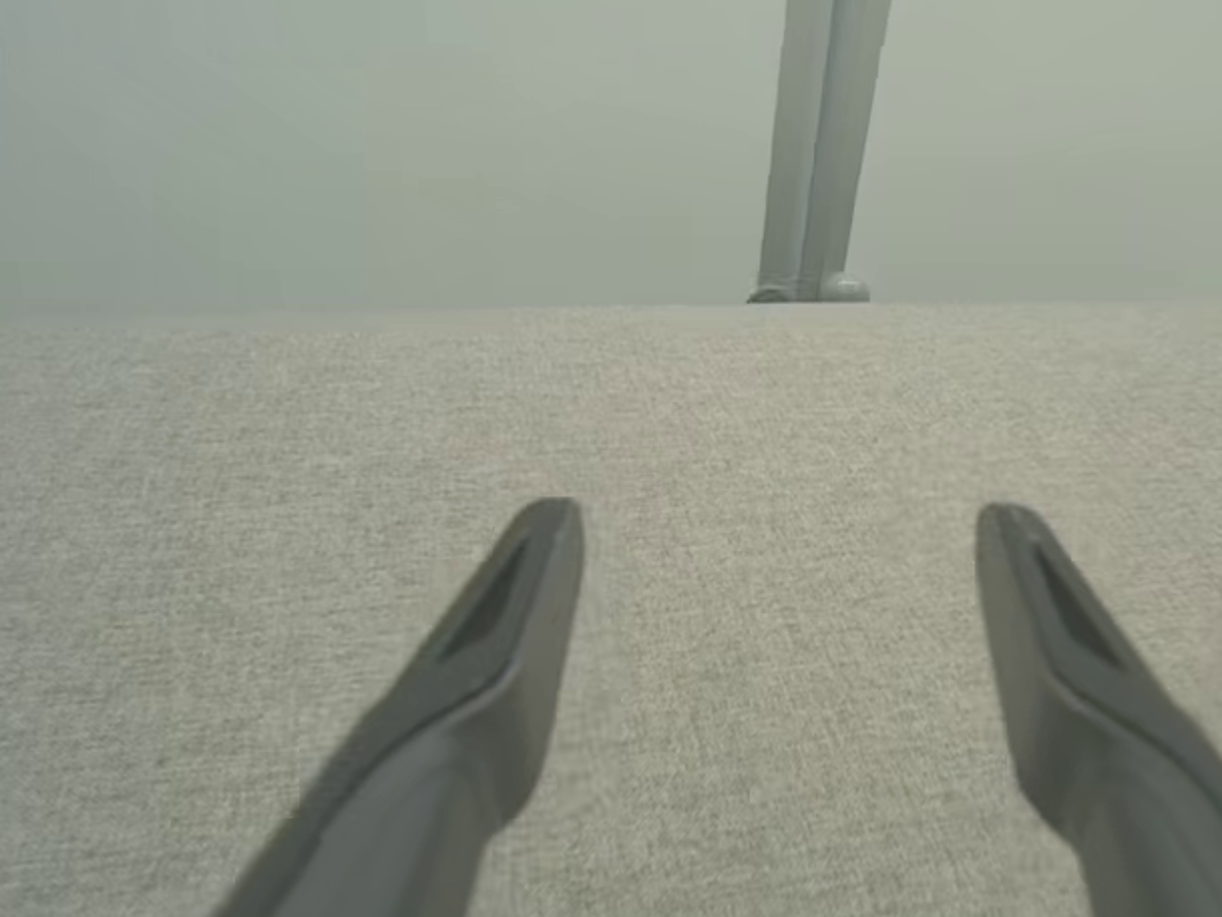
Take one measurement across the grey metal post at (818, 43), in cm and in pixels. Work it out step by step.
Physical size ≈ 6.9 cm
Edge pixels: (783, 39), (883, 51)
Apparent size = √((883 − 783)² + (51 − 39)²) = 101 px
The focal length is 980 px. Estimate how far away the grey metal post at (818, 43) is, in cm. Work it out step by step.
Distance from the camera = focal length × physical size ÷ apparent size = 980 × 6.9 ÷ 101 = 67.0 cm
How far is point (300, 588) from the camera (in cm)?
22.1
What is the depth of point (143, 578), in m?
0.219
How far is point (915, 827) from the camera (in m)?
0.185
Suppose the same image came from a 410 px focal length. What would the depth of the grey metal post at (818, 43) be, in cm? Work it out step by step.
Distance from the camera = focal length × physical size ÷ apparent size = 410 × 6.9 ÷ 101 = 28.0 cm
